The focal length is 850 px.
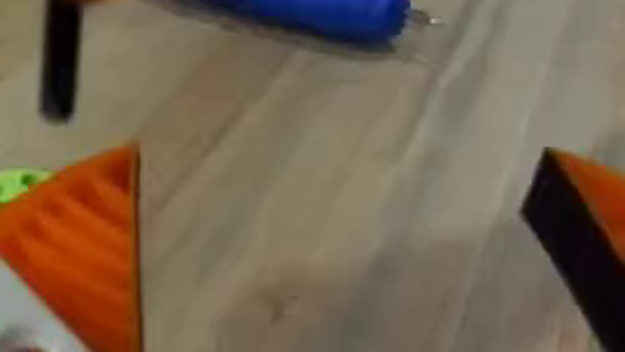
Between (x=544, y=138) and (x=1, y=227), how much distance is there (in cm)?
41.0

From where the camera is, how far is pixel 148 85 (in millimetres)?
505

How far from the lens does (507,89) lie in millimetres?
563

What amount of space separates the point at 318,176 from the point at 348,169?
19mm

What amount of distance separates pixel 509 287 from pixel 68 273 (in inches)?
11.71

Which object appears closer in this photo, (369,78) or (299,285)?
(299,285)

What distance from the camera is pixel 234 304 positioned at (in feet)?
1.260

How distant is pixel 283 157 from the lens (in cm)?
47.2

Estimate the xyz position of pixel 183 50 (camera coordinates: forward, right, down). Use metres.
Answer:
(0.542, -0.083, -0.081)

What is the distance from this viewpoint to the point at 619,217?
163 mm

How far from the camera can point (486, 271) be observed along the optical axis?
16.98 inches

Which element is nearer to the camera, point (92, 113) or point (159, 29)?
point (92, 113)

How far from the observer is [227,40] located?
56.1 centimetres

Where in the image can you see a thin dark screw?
[61, 57]

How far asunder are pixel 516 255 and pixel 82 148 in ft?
0.742

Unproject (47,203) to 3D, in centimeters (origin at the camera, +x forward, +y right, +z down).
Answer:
(17.2, -5.5, 0.6)

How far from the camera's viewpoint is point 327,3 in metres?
0.555
